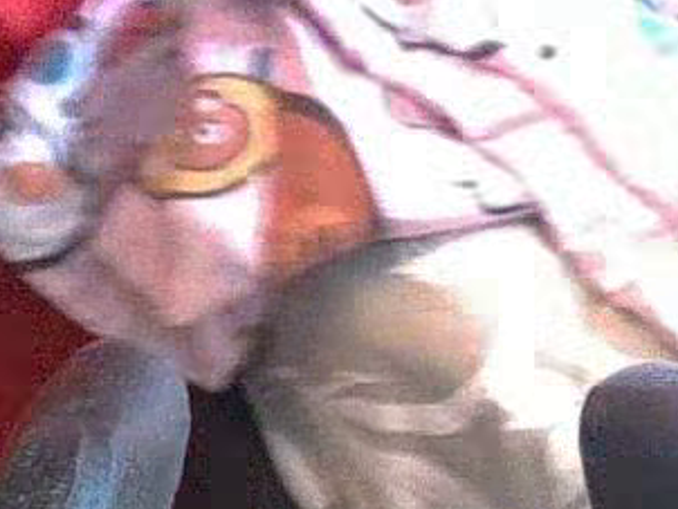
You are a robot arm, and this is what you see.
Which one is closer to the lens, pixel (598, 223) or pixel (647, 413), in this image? pixel (647, 413)
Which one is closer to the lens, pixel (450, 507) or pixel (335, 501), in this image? pixel (450, 507)
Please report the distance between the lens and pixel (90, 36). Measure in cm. 48.2
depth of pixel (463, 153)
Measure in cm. 45.8
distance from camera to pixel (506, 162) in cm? 45.9
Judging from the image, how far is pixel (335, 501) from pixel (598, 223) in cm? 21.7
